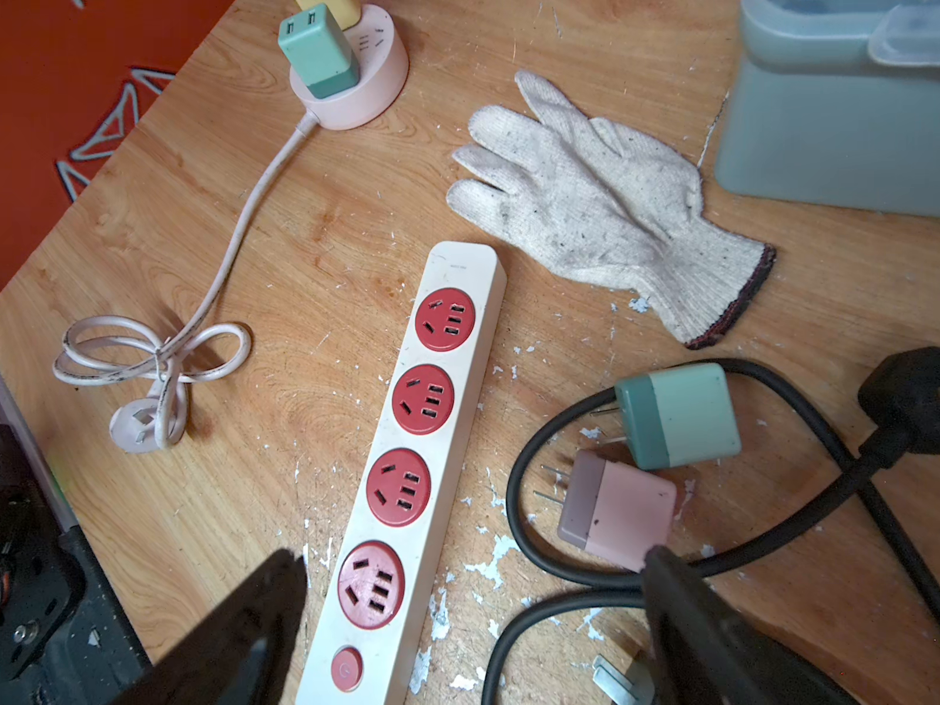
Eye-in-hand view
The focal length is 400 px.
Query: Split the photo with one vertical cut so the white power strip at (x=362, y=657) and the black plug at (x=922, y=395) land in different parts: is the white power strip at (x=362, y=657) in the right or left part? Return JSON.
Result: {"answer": "left"}
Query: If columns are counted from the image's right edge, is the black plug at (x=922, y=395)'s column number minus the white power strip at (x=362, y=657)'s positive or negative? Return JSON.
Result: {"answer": "negative"}
